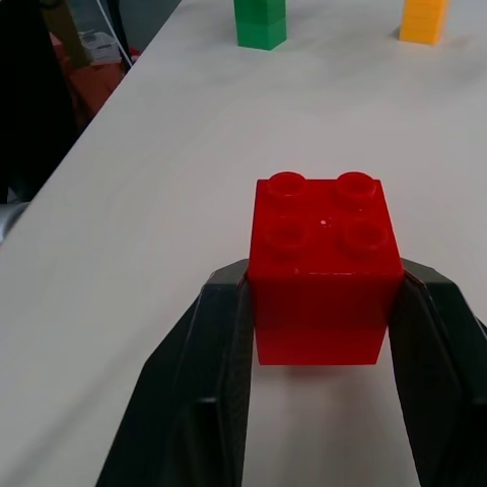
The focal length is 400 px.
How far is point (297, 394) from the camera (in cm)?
10.5
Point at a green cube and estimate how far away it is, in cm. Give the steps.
Location: (260, 18)
Opposite edges: (235, 25), (285, 25)
Apparent size = 285 − 235 = 50 px
Real size ≈ 3.7 cm
Depth = focal length × real size ÷ apparent size = 400 × 3.7 ÷ 50 = 29.6 cm
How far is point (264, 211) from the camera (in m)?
0.09
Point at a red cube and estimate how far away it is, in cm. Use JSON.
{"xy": [325, 268], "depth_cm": 8.0}
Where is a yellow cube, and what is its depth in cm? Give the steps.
Location: (423, 20)
Opposite edges: (402, 17), (445, 24)
Apparent size = √((445 − 402)² + (24 − 17)²) = 44 px
Real size ≈ 3.3 cm
Depth = focal length × real size ÷ apparent size = 400 × 3.3 ÷ 44 = 30.0 cm
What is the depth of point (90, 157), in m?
0.20
